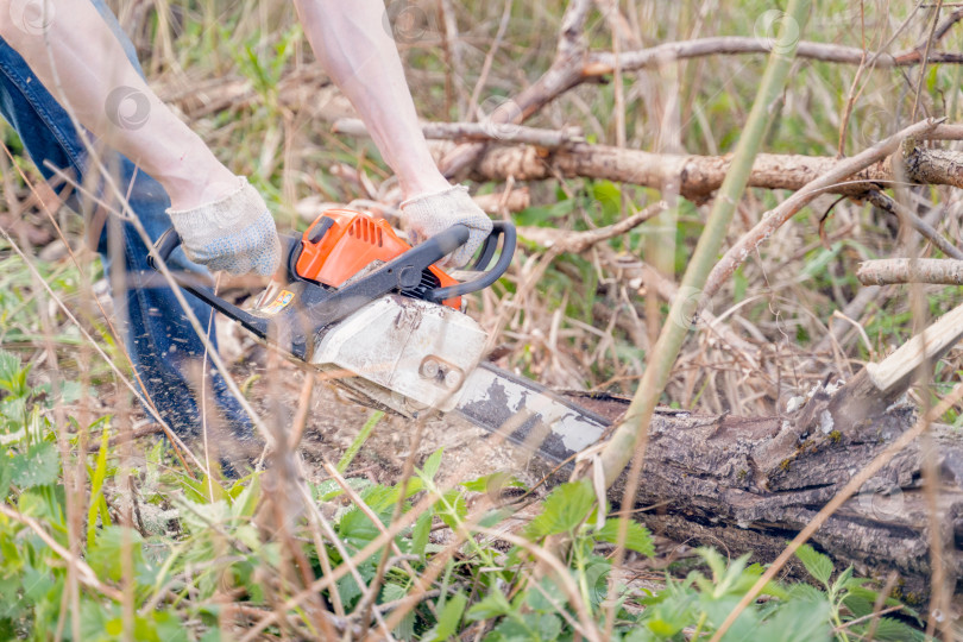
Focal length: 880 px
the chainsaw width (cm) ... 25
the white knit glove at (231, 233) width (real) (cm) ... 11
